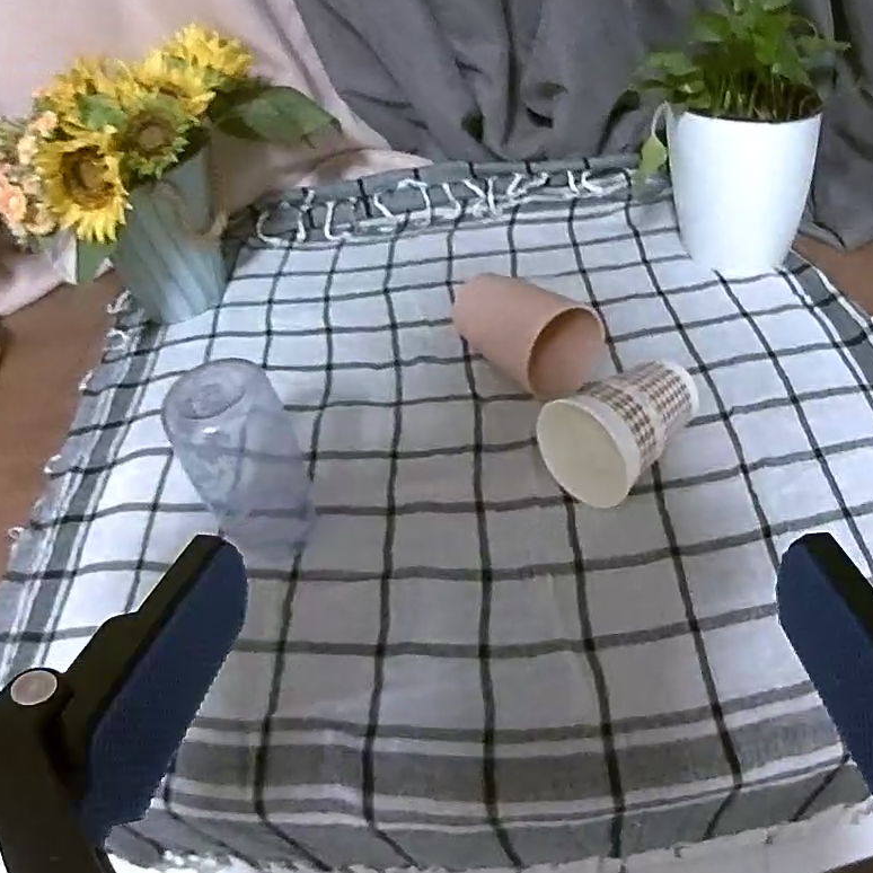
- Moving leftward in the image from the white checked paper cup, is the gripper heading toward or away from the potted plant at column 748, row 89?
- Away from.
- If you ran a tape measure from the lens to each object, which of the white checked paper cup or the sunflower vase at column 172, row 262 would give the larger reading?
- The sunflower vase.
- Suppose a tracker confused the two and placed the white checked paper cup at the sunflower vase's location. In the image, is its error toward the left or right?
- Left.
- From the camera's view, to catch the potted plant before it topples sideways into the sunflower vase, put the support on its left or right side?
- Left.
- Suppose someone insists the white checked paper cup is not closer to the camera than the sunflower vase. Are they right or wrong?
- Wrong.
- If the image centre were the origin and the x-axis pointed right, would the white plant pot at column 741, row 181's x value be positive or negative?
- Positive.
